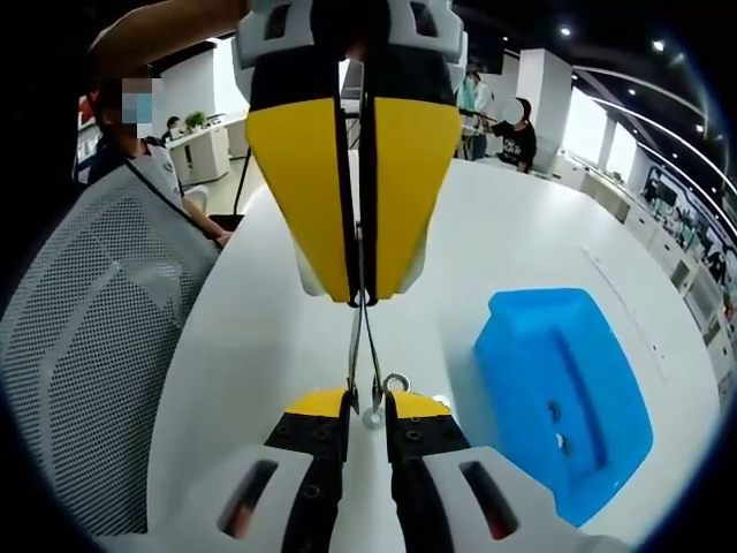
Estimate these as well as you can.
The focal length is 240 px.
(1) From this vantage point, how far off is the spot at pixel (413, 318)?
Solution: Approx. 0.20 meters
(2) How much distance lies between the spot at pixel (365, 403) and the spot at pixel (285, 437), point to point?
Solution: Approx. 0.09 meters
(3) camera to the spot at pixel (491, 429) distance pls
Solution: Approx. 0.13 meters
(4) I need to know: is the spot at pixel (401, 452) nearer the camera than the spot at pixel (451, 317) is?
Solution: Yep
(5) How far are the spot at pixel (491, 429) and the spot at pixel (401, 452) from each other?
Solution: Approx. 0.11 meters
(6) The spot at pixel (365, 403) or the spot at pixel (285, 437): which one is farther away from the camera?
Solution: The spot at pixel (365, 403)
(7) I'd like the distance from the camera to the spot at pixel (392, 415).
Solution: Approx. 0.08 meters
